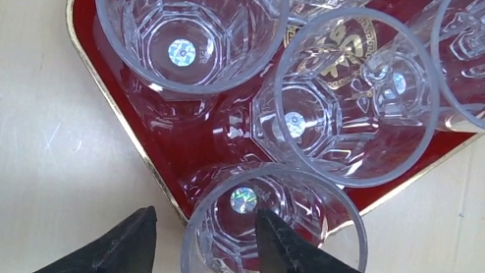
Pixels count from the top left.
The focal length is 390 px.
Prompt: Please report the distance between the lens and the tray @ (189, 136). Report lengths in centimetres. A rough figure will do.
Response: 19

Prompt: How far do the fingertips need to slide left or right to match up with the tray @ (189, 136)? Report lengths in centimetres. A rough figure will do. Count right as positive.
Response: -1

